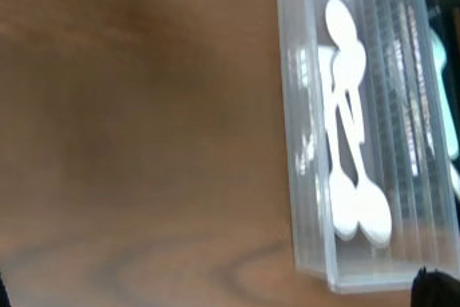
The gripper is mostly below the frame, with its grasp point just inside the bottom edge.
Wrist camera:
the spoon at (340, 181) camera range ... 45 cm.
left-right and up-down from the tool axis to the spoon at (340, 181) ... 14 cm to the right, 16 cm down.
